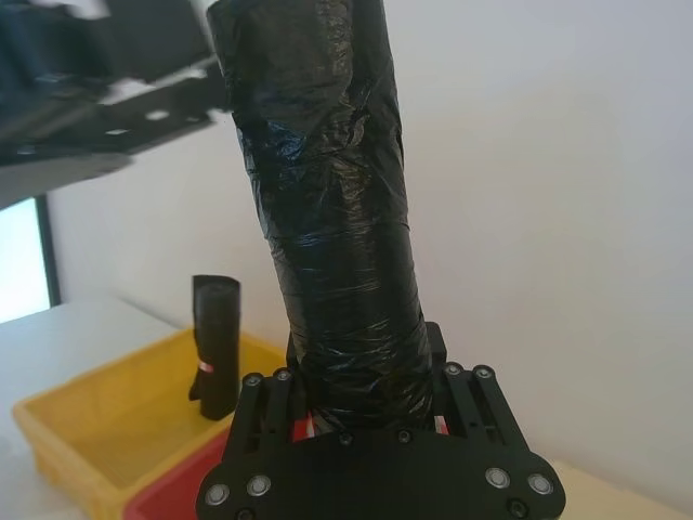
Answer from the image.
Question: Are the camera and the garbage bag at (x=326, y=217) separated by more than 9 centimetres?
Answer: yep

Question: Are the camera and point (x=43, y=355) separated by more than 100 centimetres?
Answer: nope

Question: Are the camera and point (x=232, y=189) separated by more than 120 centimetres?
Answer: nope

